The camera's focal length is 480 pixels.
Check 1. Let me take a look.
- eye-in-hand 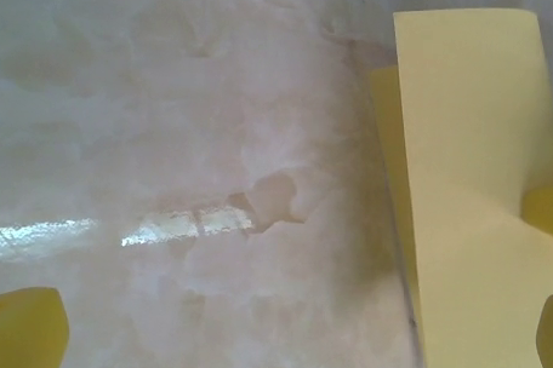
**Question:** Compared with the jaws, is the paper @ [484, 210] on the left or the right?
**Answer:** right

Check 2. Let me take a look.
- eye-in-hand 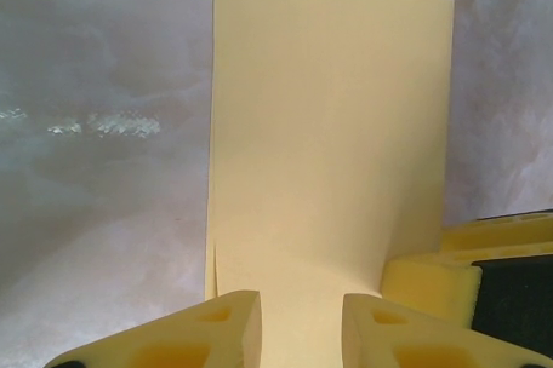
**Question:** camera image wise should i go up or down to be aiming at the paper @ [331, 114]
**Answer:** up

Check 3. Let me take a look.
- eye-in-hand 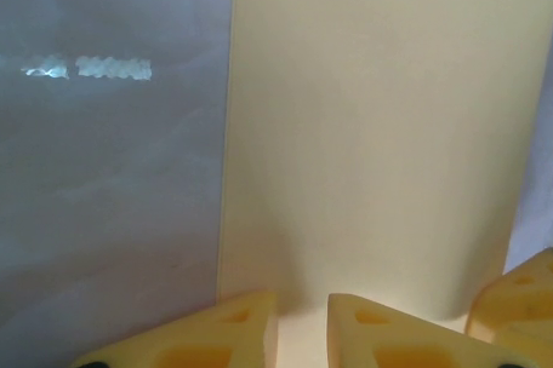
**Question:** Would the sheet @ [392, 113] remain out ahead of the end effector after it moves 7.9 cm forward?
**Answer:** no

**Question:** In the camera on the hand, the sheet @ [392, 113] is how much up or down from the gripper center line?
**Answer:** up by 2.9 cm

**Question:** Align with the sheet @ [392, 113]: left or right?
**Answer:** right

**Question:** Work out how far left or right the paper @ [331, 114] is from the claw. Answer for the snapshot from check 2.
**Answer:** right by 0.9 cm

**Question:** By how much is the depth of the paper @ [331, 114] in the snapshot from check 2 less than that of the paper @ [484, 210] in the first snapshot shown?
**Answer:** 5.0 cm

